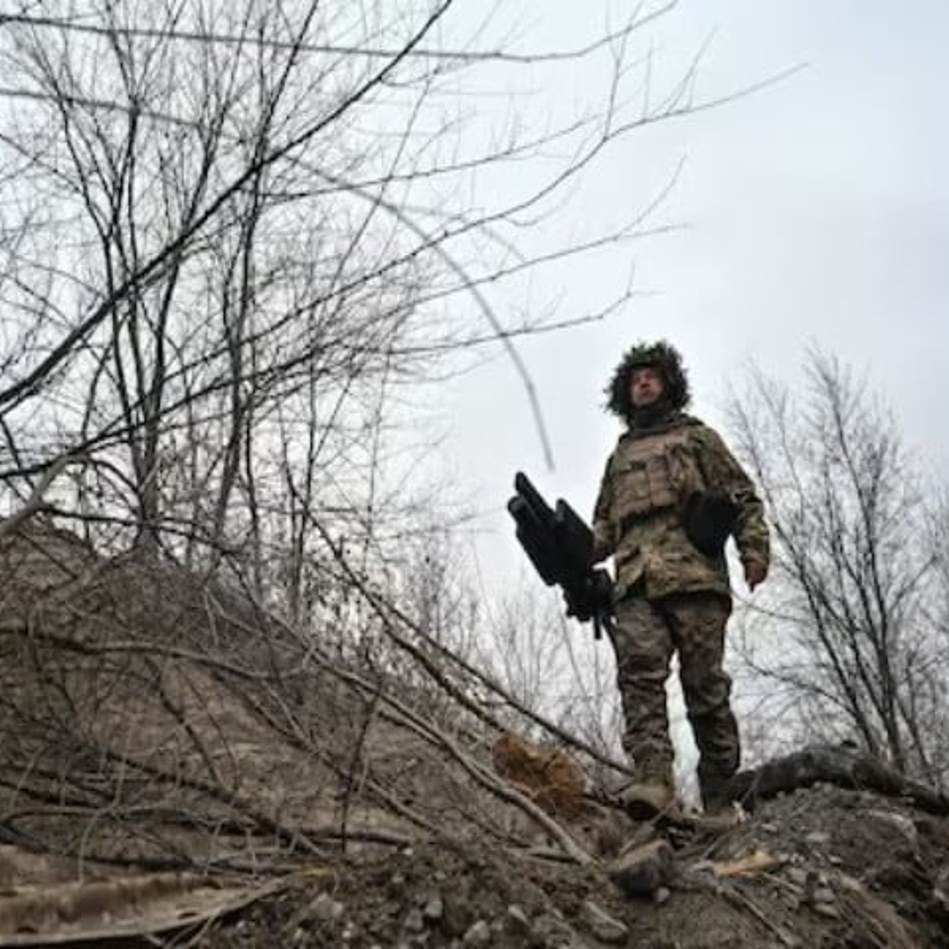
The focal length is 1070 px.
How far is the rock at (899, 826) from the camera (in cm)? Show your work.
Opposite edges: (870, 811), (917, 842)
Real size ≈ 16.4 cm
Size in the image = √((917 − 870)² + (842 − 811)²) = 56 px
Distance = focal length × real size / size in the image = 1070 × 16.4 / 56 = 313.4 cm
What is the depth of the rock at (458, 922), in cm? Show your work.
Opposite edges: (446, 898), (446, 941)
Real size ≈ 8.3 cm
Size in the image = 941 − 898 = 43 px
Distance = focal length × real size / size in the image = 1070 × 8.3 / 43 = 206.5 cm
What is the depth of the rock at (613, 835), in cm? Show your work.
Opposite edges: (612, 808), (612, 858)
Real size ≈ 15.9 cm
Size in the image = 858 − 808 = 50 px
Distance = focal length × real size / size in the image = 1070 × 15.9 / 50 = 340.3 cm
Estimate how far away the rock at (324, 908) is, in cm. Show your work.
Opposite edges: (306, 906), (345, 906)
Real size ≈ 7.6 cm
Size in the image = 345 − 306 = 39 px
Distance = focal length × real size / size in the image = 1070 × 7.6 / 39 = 208.5 cm
